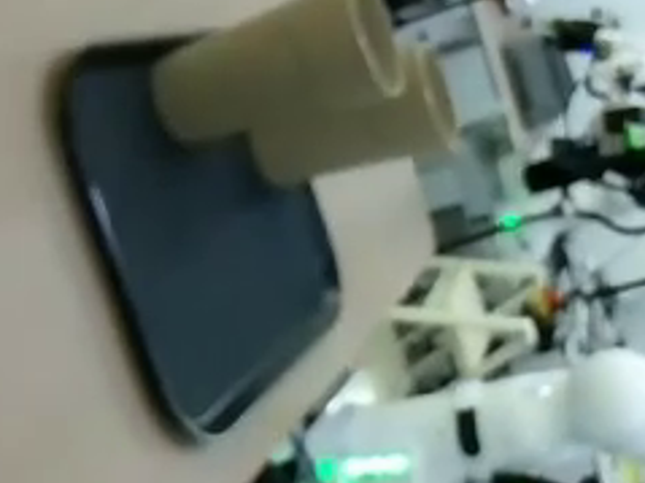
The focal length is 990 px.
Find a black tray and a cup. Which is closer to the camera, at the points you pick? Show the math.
Black tray: pixel (219, 265), depth ≈ 70.2 cm
Cup: pixel (322, 52), depth ≈ 61.8 cm
Comparison: 61.8 < 70.2
Closer: cup
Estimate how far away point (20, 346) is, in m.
0.486
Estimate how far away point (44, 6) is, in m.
0.587
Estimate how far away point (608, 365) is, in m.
1.023
